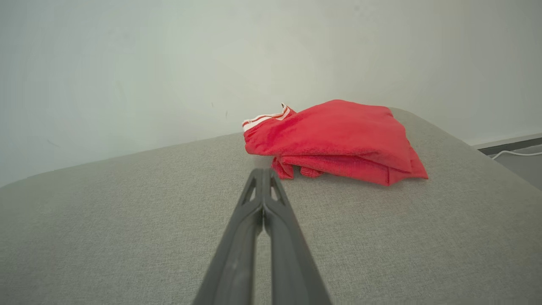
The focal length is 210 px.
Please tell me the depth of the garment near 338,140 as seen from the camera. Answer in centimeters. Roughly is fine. 24 cm
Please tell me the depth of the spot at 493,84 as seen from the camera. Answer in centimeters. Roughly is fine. 59 cm
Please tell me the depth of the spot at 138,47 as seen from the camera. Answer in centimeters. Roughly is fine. 49 cm
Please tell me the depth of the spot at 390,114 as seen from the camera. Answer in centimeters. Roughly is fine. 30 cm
